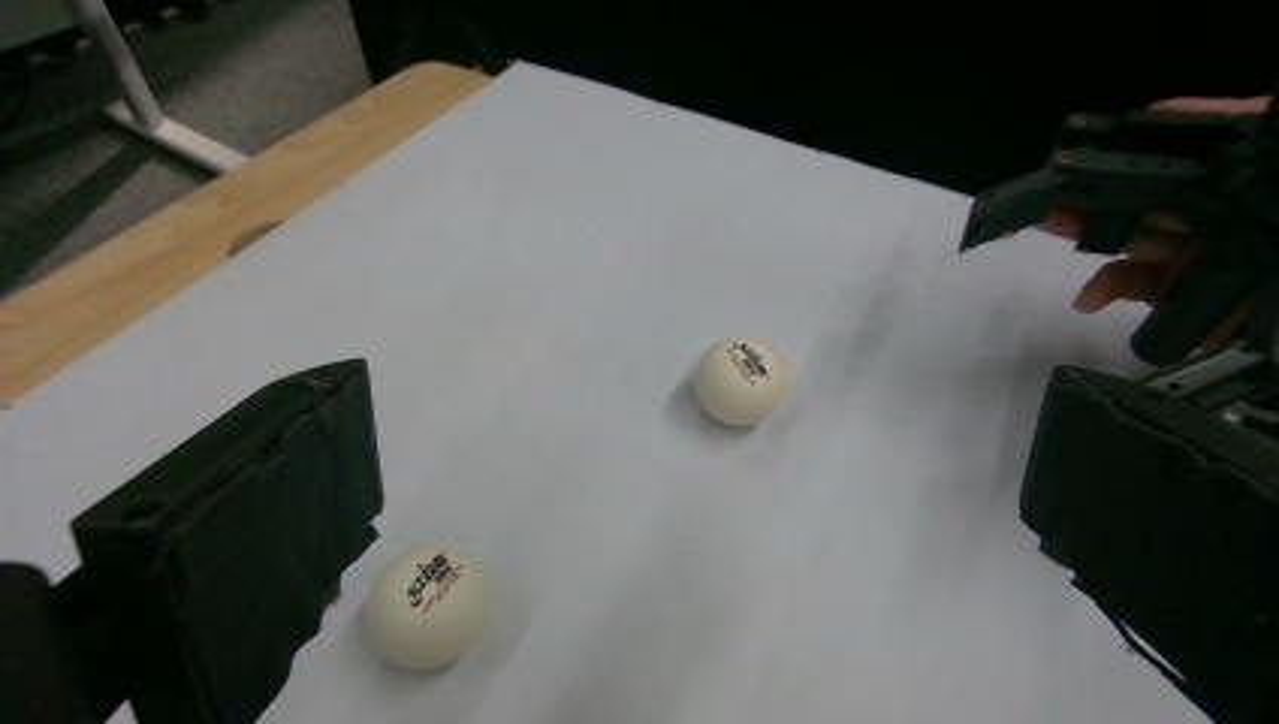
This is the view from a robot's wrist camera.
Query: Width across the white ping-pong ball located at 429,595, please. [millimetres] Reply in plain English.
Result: 38 mm or so.
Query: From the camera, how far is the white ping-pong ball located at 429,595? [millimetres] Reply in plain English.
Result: Estimated at 207 mm.
